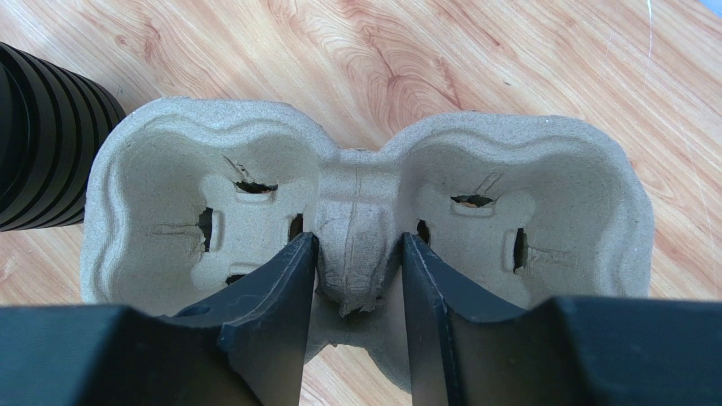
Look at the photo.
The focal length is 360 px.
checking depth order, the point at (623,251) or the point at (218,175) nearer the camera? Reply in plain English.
Of the two, the point at (623,251) and the point at (218,175), the one nearest the camera is the point at (623,251).
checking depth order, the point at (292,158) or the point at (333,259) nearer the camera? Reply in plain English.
Of the two, the point at (292,158) and the point at (333,259), the one nearest the camera is the point at (333,259).
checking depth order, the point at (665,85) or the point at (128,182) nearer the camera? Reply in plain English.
Of the two, the point at (665,85) and the point at (128,182), the one nearest the camera is the point at (128,182).
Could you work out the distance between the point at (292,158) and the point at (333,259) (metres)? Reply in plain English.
Measured point to point, the point at (292,158) and the point at (333,259) are 0.048 m apart.
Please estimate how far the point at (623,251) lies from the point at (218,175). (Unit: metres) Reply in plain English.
The point at (218,175) lies at a distance from the point at (623,251) of about 0.170 m.
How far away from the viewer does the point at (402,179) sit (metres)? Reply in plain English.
The distance from the camera to the point at (402,179) comes out to 0.137 m.
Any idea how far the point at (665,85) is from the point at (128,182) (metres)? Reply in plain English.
The vector from the point at (665,85) to the point at (128,182) has a length of 0.284 m.
